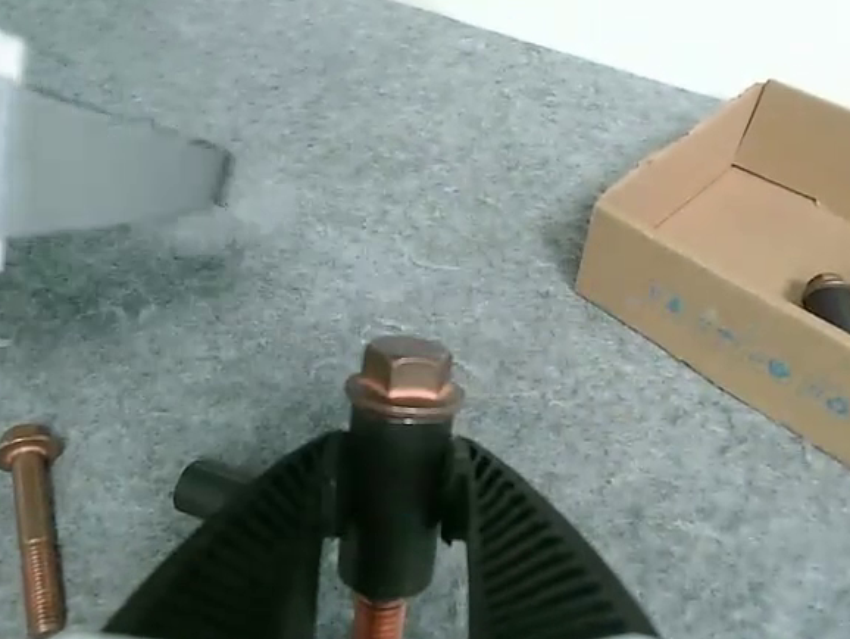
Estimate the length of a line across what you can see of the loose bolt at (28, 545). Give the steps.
Actual size: about 7.4 cm
Edge pixels: (26, 424), (30, 638)
Apparent size = sqrt((30 - 26)^2 + (638 - 424)^2) = 214 px
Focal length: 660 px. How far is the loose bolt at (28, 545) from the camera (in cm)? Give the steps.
Depth = focal length * actual size / apparent size = 660 * 7.4 / 214 = 22.8 cm
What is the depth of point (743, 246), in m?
0.33
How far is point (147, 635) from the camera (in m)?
0.07
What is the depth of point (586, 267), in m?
0.29
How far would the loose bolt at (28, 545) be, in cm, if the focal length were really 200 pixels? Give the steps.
Depth = focal length * actual size / apparent size = 200 * 7.4 / 214 = 6.9 cm
